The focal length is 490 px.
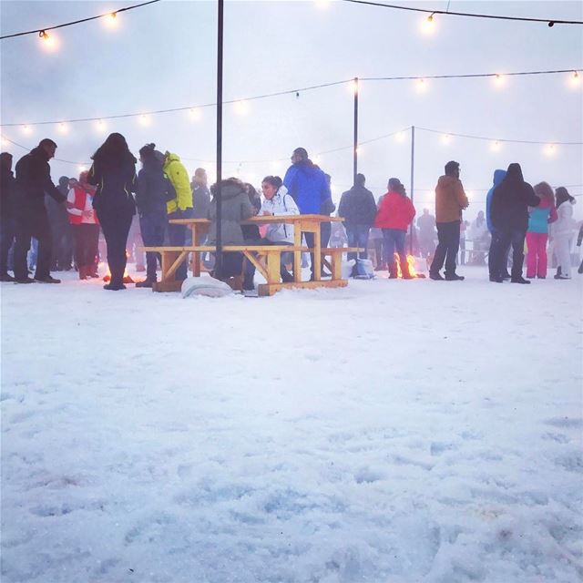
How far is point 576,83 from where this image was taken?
38.5 ft

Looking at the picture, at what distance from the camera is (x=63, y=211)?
362 inches

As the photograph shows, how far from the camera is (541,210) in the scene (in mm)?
8773

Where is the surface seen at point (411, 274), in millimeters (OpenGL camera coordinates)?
(2334, 328, -9578)

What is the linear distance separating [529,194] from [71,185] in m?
7.15

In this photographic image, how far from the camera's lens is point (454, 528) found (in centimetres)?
118

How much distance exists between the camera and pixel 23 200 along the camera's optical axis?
6.90m

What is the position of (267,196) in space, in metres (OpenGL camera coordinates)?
(-0.35, 1.36, -7.04)

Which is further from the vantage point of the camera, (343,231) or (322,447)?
(343,231)

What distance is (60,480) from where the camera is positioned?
1.41 metres

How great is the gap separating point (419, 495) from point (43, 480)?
1063 mm

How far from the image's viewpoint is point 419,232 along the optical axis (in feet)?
58.2

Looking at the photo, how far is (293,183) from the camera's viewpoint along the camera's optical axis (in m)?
7.70

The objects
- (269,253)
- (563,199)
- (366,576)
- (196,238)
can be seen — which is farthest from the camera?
(563,199)

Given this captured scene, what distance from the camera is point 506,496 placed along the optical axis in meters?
1.32

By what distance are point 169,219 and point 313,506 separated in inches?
250

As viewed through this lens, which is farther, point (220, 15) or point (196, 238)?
point (196, 238)

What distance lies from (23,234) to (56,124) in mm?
12609

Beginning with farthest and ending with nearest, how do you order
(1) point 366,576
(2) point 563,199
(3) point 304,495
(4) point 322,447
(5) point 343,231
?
(5) point 343,231 > (2) point 563,199 > (4) point 322,447 > (3) point 304,495 > (1) point 366,576

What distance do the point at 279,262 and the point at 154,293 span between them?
1550mm

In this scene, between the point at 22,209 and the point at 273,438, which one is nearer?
the point at 273,438

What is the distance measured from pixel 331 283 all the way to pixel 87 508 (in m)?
5.64

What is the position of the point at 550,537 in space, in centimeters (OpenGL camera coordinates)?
(60, -57, -113)
